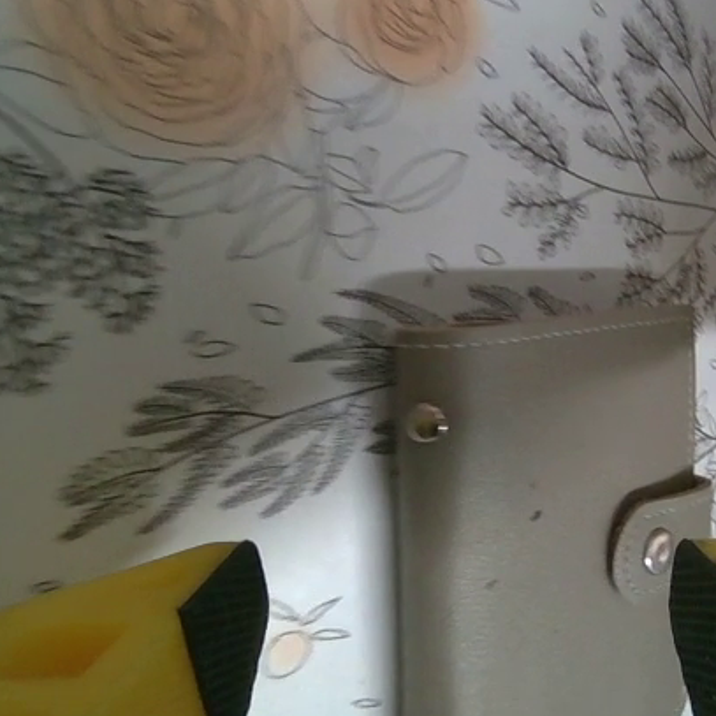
Sorting detections by x ascending, would the metal snap stud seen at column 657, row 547 come after or before an object sitting exactly at the image centre?

After

Would the horizontal pixel coordinate of the centre be smaller than that of the metal snap stud?

Yes

